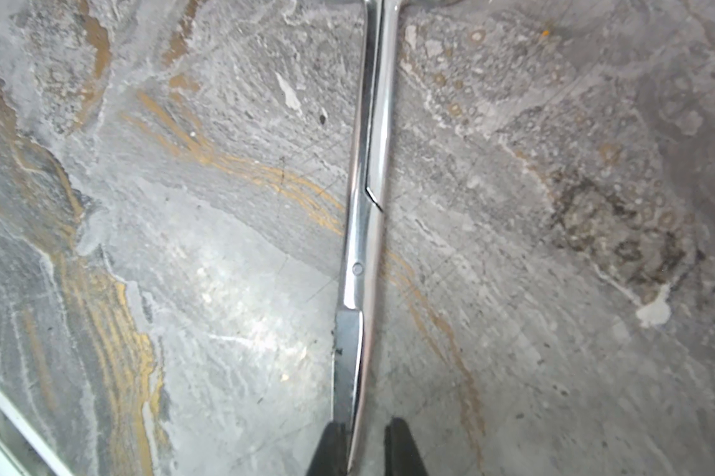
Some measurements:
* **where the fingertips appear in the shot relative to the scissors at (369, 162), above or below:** below
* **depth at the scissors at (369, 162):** 11.7 centimetres
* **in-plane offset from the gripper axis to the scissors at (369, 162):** right by 0.3 centimetres; up by 4.5 centimetres
